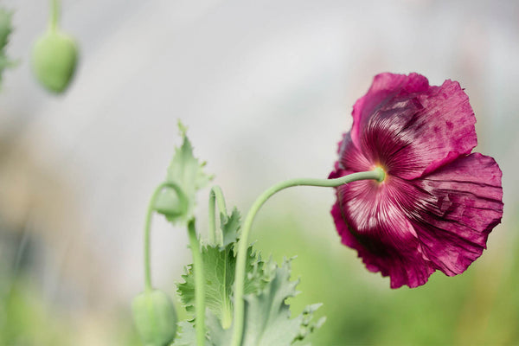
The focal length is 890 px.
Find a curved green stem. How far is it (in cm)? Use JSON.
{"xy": [149, 227], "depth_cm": 33.3}
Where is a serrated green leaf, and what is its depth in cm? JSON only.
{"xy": [222, 273], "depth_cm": 38.8}
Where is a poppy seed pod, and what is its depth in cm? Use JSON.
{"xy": [54, 60], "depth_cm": 39.6}
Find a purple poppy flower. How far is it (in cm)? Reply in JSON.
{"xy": [416, 181], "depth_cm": 40.5}
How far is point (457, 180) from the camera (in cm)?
39.4
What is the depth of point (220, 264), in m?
0.386
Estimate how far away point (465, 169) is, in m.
0.392
